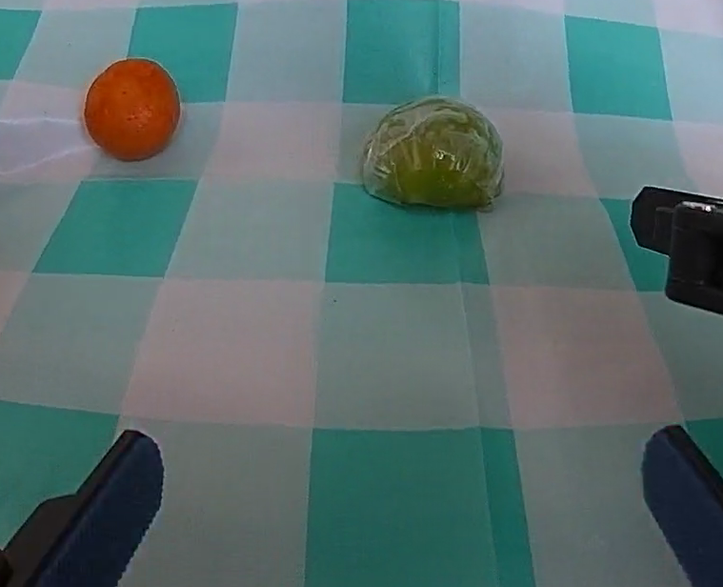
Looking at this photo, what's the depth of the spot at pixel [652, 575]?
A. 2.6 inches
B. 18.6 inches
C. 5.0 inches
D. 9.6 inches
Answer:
C.
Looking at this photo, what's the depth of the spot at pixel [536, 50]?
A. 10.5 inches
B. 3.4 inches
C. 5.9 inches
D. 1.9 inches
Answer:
A.
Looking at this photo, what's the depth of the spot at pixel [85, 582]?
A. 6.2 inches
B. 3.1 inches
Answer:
B.
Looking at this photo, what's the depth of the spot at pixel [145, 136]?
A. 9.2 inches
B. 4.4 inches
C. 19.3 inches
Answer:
A.
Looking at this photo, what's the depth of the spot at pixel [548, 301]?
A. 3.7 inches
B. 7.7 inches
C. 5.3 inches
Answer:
B.
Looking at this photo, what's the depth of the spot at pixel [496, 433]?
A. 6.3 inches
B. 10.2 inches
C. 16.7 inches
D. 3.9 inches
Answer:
A.
